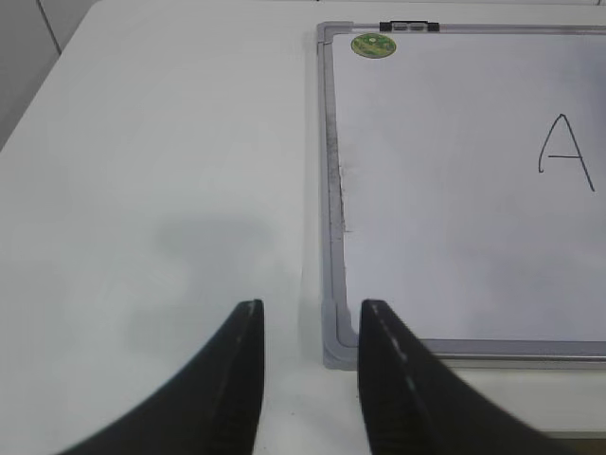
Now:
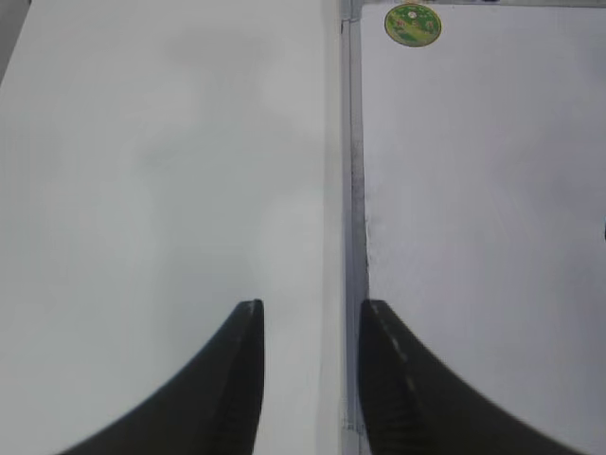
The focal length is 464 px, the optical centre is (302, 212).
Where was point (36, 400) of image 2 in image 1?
[45, 292]
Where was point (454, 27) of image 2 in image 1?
[406, 46]
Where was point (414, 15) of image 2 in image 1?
[374, 40]
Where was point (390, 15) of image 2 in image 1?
[355, 40]
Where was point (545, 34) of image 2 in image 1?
[478, 50]
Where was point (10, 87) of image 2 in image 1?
[48, 85]
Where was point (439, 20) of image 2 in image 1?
[394, 42]
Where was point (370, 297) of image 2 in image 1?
[344, 215]
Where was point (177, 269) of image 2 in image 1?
[178, 199]
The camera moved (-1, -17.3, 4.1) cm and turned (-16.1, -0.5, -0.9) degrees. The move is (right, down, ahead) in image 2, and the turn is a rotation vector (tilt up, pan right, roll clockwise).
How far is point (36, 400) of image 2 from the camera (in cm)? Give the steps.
Match in image 1: (45, 292)
Lens distortion: small
Without the rotation = (45, 292) rotated by (16.1, 0.5, 0.9) degrees = (52, 157)
Disparity in y = 157 − 400 = -243 px
Pixels from centre = 157 − 212 = -55 px
Depth = (focal length × move down − pixels from centre × move ahead) ÷ disparity = (464 × (-17.3) − (-55) × 4.1) ÷ (-243) = (-8027.2 − (-225.5)) ÷ (-243) = -7801.7 ÷ (-243) = 32.1 cm
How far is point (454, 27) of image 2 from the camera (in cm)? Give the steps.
Match in image 1: (406, 46)
Lens distortion: small
Without the rotation = (406, 46) rotated by (16.1, 0.5, 0.9) degrees = (431, -121)
Disparity in y = -121 − 27 = -148 px
Pixels from centre = -121 − 212 = -333 px
Depth = (focal length × move down − pixels from centre × move ahead) ÷ disparity = (464 × (-17.3) − (-333) × 4.1) ÷ (-148) = (-8027.2 − (-1365.3)) ÷ (-148) = -6661.9 ÷ (-148) = 45.0 cm
